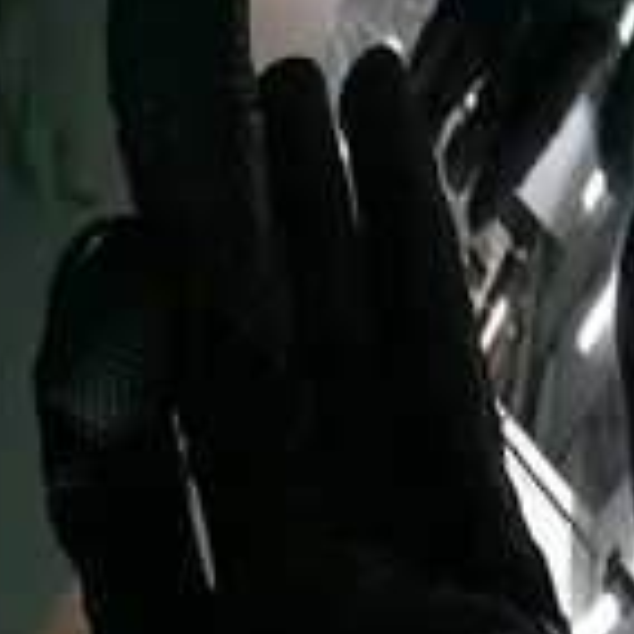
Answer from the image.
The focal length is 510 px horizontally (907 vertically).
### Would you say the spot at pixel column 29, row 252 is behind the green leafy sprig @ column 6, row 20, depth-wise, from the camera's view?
yes

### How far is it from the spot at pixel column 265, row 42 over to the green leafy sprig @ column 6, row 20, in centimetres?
17.9 cm

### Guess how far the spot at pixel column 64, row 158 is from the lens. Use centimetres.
20.2 cm

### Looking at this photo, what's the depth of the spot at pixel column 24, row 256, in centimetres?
20.0 cm

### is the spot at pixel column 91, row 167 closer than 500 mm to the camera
yes

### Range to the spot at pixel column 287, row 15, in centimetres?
34.2 cm

